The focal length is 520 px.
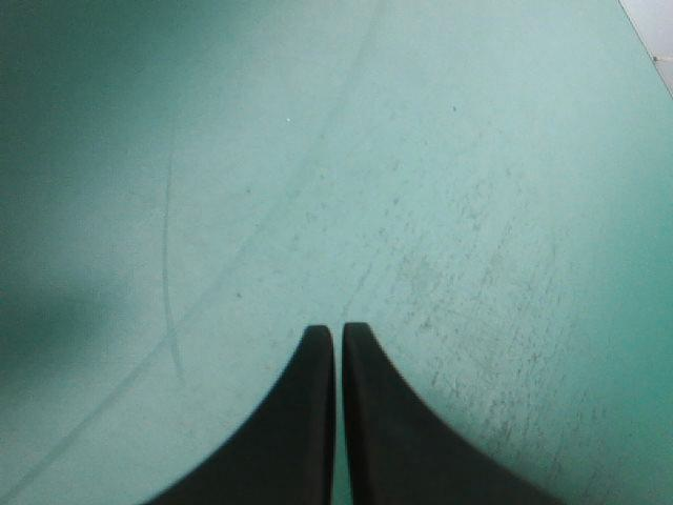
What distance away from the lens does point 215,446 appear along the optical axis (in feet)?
0.795

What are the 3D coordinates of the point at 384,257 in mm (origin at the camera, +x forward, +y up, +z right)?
(310, -18, 31)

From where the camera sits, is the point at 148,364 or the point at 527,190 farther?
the point at 527,190

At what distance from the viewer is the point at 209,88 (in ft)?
0.827

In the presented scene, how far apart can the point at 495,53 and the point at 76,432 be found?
35.3cm

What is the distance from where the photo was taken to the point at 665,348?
0.510m

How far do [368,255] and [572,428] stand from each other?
242 millimetres

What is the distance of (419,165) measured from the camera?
0.332 metres

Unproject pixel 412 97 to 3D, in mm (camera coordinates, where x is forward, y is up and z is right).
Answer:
(332, 83, 51)

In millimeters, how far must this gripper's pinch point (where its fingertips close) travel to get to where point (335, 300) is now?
168

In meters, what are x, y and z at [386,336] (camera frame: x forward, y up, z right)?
(0.307, -0.065, 0.032)

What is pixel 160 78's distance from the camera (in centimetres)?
23.9

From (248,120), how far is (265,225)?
54 mm

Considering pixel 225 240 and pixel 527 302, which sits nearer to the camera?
pixel 225 240

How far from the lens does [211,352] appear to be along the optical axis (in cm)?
24.4

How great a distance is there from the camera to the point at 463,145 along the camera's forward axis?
35.8 cm

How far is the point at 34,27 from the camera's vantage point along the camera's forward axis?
0.691ft

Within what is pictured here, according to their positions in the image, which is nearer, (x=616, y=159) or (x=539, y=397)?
(x=539, y=397)

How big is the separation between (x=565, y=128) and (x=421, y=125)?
168mm

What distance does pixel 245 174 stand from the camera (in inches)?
10.23

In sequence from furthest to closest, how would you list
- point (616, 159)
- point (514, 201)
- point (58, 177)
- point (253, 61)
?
point (616, 159) > point (514, 201) > point (253, 61) > point (58, 177)

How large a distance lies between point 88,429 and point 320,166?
165mm

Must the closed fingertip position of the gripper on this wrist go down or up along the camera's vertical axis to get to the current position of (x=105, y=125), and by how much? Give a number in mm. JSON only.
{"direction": "up", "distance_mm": 75}

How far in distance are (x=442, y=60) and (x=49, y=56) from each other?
0.779 feet

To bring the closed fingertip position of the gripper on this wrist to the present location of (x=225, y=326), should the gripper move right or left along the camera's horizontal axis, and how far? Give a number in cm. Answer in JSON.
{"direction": "left", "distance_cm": 5.3}

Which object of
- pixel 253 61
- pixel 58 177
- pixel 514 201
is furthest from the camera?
pixel 514 201

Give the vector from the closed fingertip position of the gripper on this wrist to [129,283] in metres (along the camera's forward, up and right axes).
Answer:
(0.105, 0.007, -0.089)
